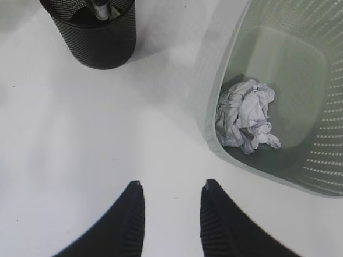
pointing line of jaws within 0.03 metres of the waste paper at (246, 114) No.
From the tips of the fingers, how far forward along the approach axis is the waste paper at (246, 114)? 16.7 centimetres.
